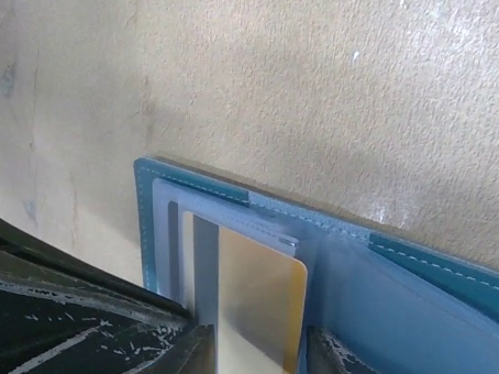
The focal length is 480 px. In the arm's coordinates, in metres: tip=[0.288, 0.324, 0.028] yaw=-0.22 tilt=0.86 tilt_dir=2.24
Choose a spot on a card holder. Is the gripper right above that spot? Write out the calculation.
Card holder: pixel (494, 348)
Going straight down, the gripper lands at: (272, 332)
Gap right in the image ≈ 0.063 m
Gap up in the image ≈ 0.014 m, ignoring height (the point only appears below the landing spot because of the viewpoint)
Image right, in the arm's axes = (cos(yaw), sin(yaw)) = (cos(-0.22), sin(-0.22)) = (0.976, -0.218)
Image up, in the arm's axes = (-sin(yaw), cos(yaw)) = (0.218, 0.976)
Move = gap right * image right + gap up * image up = 0.063 * (0.976, -0.218) + 0.014 * (0.218, 0.976) = (0.065, 0.000) m
New position = tip + move = (0.288, 0.324) + (0.065, 0.000) = (0.353, 0.324) m
Distance to move = sqrt(0.065^2 + 0.000^2) = 0.065 m
Lined up (within 0.02 m)? 0.065 >= 0.02, so no
